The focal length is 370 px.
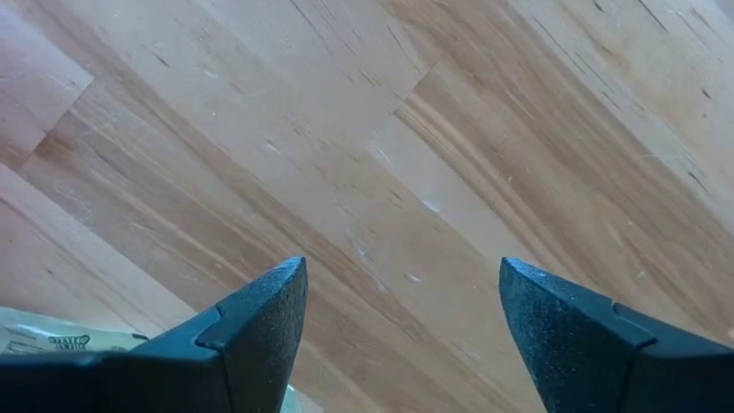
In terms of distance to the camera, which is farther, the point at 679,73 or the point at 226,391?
the point at 679,73

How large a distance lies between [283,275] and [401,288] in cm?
6.6

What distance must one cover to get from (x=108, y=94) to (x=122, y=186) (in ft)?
0.109

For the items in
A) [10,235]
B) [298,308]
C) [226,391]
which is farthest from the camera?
[10,235]

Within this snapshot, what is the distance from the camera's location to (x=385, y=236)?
14.6 cm

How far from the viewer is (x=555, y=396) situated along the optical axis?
3.18 inches

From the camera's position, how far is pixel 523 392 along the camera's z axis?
0.155 meters

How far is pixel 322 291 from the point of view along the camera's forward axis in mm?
145

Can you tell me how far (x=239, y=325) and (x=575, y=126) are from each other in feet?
0.468

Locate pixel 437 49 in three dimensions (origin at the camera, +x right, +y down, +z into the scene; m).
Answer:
(0.025, -0.060, 0.141)

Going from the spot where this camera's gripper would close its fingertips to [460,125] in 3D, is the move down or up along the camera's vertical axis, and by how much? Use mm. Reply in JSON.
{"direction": "up", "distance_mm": 51}

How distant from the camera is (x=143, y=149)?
136 mm

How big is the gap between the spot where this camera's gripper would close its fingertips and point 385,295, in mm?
42

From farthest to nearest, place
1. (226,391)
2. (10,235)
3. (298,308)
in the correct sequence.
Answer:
(10,235) > (298,308) > (226,391)

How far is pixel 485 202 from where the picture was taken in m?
0.148

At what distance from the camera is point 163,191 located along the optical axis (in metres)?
0.138

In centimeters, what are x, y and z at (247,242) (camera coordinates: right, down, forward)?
(-4.7, 1.3, 14.2)

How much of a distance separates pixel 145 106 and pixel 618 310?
156 mm

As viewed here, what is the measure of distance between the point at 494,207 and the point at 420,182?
0.031 metres

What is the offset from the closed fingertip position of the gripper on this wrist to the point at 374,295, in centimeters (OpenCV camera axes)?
(-1.0, 1.5, 3.8)

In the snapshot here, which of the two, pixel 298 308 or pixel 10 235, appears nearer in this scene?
pixel 298 308

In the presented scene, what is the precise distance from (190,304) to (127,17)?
0.349 feet

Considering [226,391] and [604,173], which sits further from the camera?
[604,173]

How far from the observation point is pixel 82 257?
137 millimetres

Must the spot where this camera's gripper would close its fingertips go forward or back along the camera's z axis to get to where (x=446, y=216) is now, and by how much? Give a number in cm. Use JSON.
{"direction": "forward", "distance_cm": 3.8}

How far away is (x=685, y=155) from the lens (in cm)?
15.3

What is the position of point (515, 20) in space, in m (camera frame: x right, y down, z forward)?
(0.055, -0.072, 0.143)
